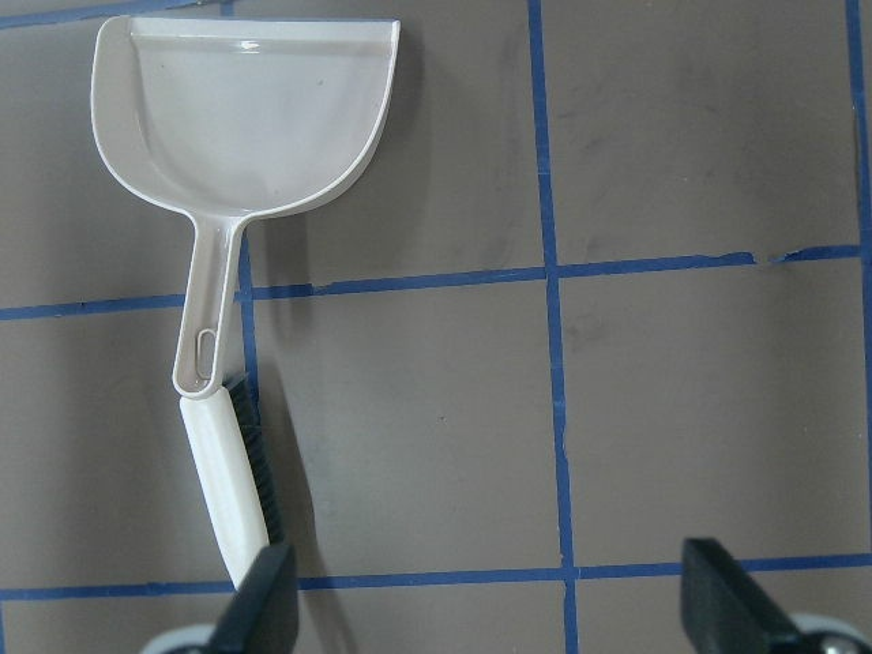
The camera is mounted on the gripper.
Would you say the dustpan located at [247, 117] is left or right of the gripper? Use a full sentence.
Answer: To line up with the dustpan located at [247, 117], the gripper must shift left.
Up or down, and how much, to bring the fingers in line with the dustpan located at [247, 117] in the wrist camera picture? Use a full sentence.
Answer: In the wrist view, the vertical jog that puts the tool tip in line with the dustpan located at [247, 117] is 7.6 in up.
From the fingertips, how far forward (along the gripper axis) is the dustpan located at [247, 117]? Use a full sentence.
Answer: The dustpan located at [247, 117] lies ahead of the gripper tips, along the gripper axis, by 14.2 in.
